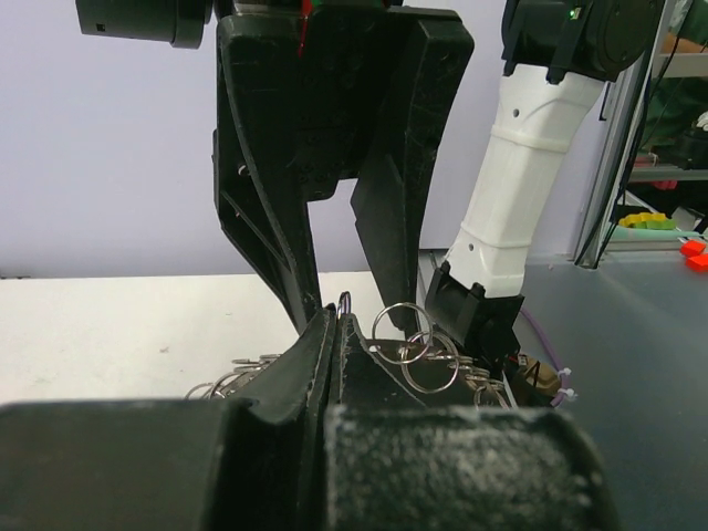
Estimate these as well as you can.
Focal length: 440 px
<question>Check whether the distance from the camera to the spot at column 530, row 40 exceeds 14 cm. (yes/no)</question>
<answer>Yes.</answer>
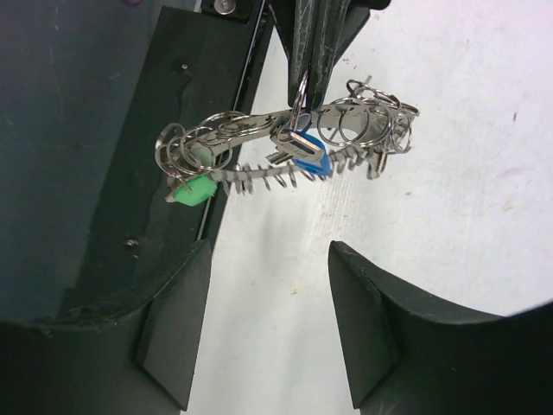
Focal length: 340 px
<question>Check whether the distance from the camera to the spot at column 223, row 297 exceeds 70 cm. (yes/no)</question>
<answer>No.</answer>
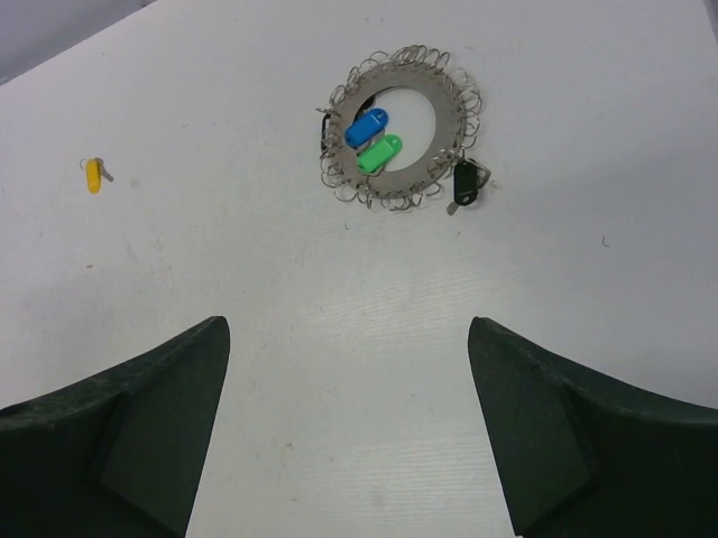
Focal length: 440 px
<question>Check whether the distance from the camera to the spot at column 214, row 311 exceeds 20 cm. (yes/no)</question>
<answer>Yes.</answer>
